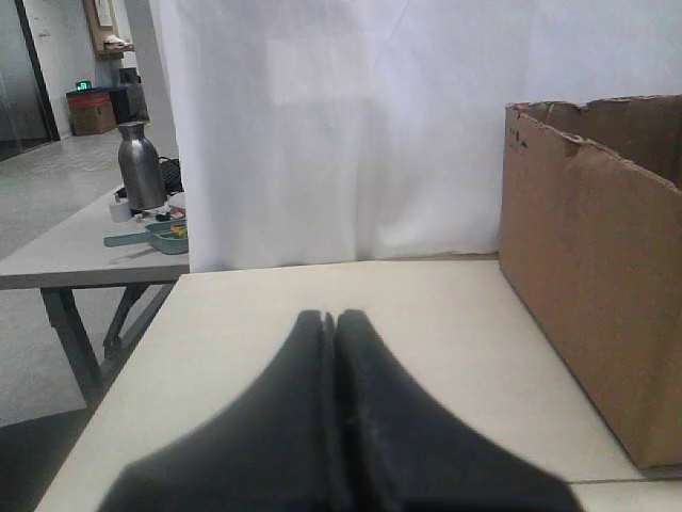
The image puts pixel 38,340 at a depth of 2.1 m.
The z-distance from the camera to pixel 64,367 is 1.9 m.
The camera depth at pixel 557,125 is 0.6 m.
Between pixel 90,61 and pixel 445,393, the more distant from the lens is pixel 90,61.
